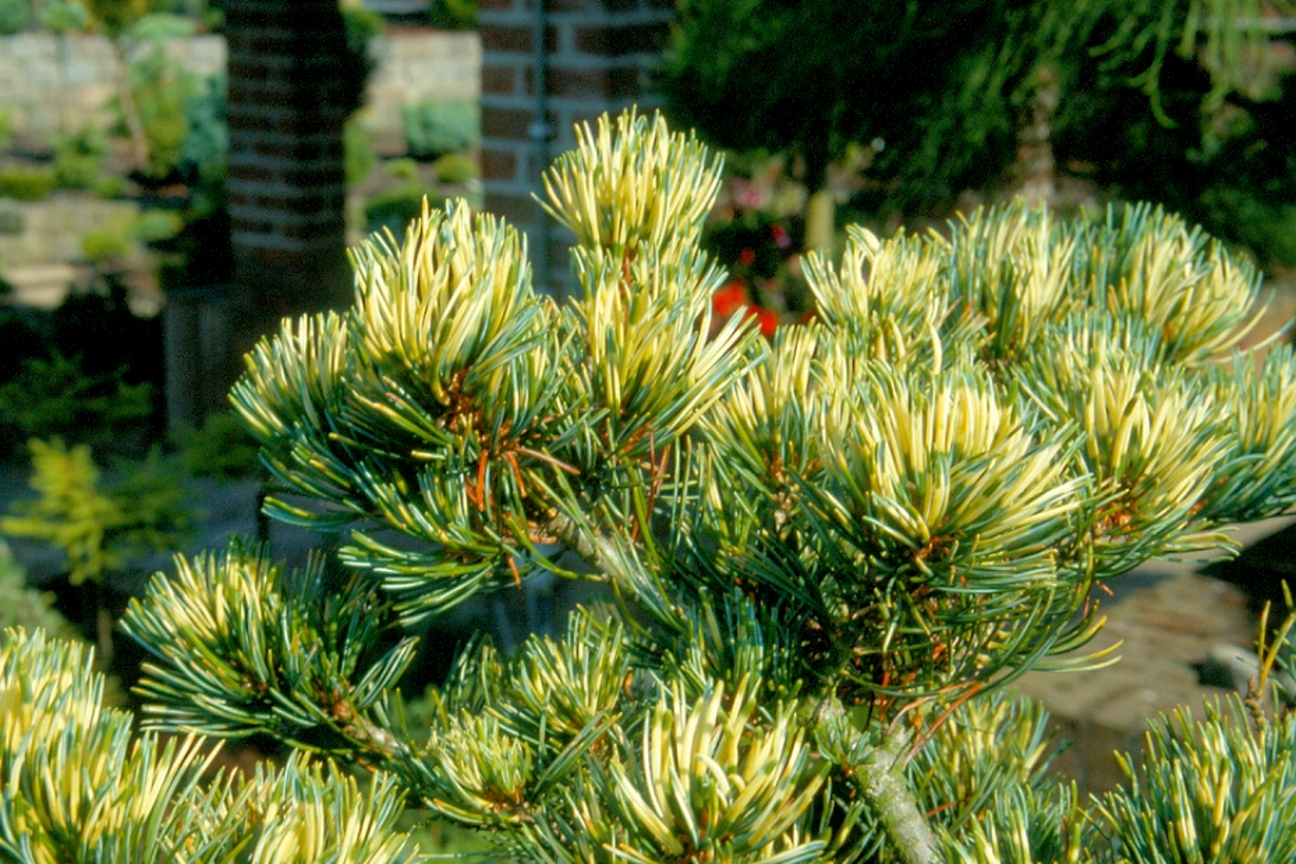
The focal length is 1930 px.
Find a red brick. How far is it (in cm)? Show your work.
Position in the image: (622, 39)
Edge pixels: (574, 42), (668, 36)
Size in pixels = √((668 - 574)² + (42 - 36)²) = 94 px
Physical size ≈ 20.0 cm
Depth = focal length × physical size / size in pixels = 1930 × 20.0 / 94 = 410.6 cm
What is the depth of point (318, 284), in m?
4.814
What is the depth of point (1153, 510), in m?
2.906
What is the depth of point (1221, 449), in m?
2.917
